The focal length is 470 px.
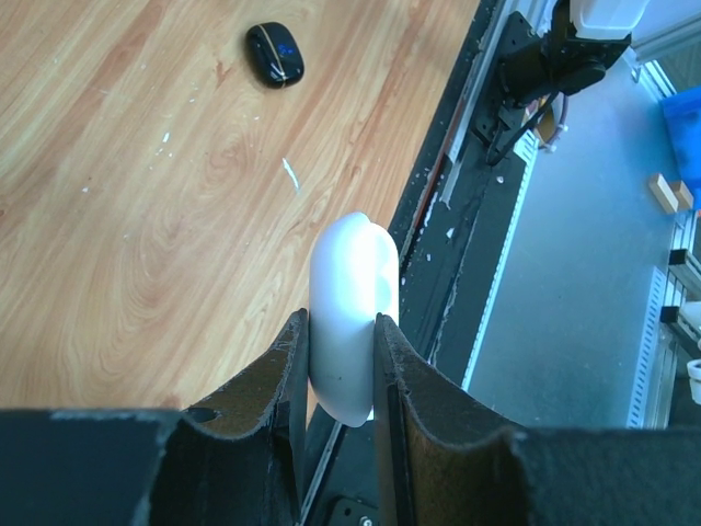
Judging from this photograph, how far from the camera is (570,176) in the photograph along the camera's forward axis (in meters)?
0.66

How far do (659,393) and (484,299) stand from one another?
43.7cm

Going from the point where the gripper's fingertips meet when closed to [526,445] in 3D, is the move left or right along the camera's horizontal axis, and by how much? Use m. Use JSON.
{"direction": "right", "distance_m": 0.016}

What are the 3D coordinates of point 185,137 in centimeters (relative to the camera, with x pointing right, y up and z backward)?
(-12.7, 9.7, -36.5)

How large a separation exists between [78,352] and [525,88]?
1.737ft

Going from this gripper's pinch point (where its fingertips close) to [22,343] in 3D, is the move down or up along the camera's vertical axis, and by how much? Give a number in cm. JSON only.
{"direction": "down", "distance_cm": 3.2}

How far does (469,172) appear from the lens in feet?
1.78

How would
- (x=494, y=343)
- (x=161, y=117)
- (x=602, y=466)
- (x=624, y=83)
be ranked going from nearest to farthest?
(x=602, y=466), (x=161, y=117), (x=494, y=343), (x=624, y=83)

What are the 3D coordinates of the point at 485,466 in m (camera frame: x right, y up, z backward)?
(0.012, -0.018, -0.043)

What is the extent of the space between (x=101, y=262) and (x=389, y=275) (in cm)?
25.5

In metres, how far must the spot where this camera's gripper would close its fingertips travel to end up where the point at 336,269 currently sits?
0.02

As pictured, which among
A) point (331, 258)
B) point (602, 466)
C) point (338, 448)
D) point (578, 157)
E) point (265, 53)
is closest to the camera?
point (602, 466)

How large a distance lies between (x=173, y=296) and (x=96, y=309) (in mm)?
52

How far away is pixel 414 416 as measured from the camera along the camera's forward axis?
0.245 feet

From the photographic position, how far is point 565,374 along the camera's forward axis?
2.006 feet

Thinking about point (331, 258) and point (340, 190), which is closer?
point (331, 258)

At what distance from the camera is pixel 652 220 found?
0.79 meters

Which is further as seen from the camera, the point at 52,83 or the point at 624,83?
the point at 624,83

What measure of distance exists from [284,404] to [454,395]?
1.22 inches

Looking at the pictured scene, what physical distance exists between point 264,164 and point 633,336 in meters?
0.63

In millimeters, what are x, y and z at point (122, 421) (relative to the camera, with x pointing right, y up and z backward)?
(-17, -12, -34)

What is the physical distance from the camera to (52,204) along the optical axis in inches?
12.24

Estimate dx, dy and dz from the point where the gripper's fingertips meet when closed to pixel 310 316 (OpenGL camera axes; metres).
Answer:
(-0.010, 0.003, 0.009)

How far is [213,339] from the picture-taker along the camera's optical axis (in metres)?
0.36

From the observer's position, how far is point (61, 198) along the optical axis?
314 mm

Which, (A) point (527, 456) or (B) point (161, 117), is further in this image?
(B) point (161, 117)

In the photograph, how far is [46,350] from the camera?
301 mm
